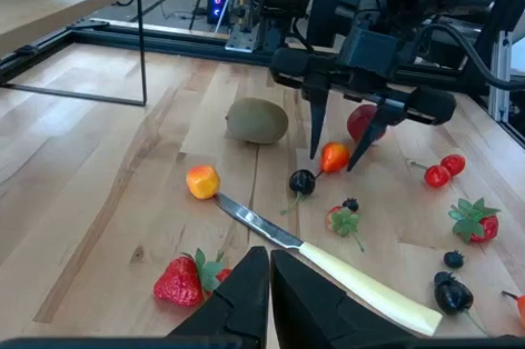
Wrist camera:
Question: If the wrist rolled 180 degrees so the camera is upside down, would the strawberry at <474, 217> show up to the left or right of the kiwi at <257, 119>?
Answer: left

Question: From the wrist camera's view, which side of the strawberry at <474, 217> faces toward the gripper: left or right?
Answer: left

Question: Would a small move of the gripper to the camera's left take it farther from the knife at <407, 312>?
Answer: yes

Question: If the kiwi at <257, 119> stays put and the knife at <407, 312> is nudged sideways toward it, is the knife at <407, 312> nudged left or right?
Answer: left

